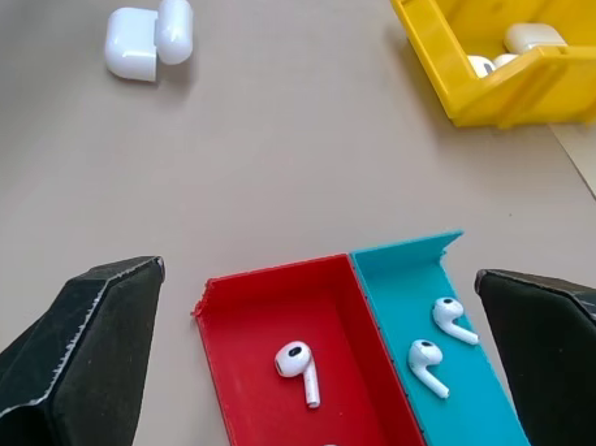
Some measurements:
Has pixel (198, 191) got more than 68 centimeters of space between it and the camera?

No

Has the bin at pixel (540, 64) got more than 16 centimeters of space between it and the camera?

Yes

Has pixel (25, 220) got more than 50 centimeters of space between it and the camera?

No

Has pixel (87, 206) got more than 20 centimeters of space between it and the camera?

Yes

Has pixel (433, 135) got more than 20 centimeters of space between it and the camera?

Yes

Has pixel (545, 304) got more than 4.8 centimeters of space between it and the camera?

Yes

